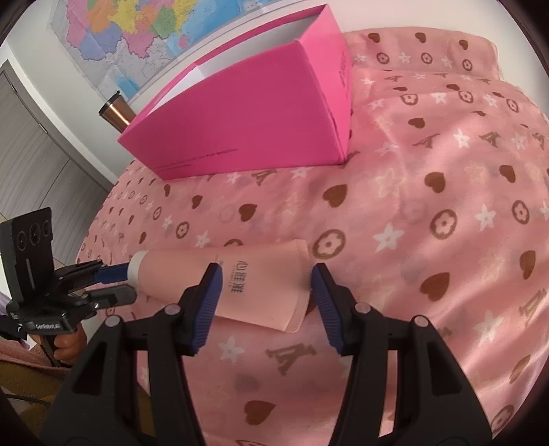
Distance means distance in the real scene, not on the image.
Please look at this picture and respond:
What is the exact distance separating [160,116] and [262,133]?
0.108 metres

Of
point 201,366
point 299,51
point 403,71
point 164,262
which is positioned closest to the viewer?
point 299,51

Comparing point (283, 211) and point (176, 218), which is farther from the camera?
point (176, 218)

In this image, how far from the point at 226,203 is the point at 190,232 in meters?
0.049

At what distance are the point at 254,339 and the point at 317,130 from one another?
150 mm

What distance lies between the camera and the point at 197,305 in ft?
0.262

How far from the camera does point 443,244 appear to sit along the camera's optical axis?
0.092m

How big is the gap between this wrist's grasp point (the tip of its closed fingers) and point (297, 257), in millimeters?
21

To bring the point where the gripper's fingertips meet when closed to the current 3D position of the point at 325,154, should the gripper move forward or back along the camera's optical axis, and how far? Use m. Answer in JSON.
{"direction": "forward", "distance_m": 0.034}

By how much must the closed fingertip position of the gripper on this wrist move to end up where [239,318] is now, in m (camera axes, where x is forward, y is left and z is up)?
(-0.007, 0.018, -0.029)

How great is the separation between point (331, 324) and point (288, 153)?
0.463 ft

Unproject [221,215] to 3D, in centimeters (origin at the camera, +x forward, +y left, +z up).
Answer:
(20.0, 4.2, 0.1)

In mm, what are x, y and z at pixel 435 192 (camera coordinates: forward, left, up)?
(111, -117, 16)

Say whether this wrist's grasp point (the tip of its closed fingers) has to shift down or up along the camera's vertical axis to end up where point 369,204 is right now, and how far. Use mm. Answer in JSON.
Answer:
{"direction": "up", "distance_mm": 44}

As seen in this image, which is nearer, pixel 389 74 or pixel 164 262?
pixel 164 262

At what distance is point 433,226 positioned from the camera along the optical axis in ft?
0.332

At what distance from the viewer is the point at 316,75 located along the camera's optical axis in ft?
0.342

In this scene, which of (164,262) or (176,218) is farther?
(176,218)

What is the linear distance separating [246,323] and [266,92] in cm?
15.4

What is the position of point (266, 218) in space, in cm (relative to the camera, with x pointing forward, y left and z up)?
(17.1, 0.0, -0.2)

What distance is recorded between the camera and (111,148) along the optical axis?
93.4 centimetres

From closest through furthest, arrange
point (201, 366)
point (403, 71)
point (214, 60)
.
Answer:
point (201, 366)
point (403, 71)
point (214, 60)

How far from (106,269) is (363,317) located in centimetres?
23.4

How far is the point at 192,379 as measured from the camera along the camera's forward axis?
0.114 metres

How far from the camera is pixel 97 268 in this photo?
0.577ft

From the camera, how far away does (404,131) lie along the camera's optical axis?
149 millimetres

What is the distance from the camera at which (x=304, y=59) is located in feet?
0.312
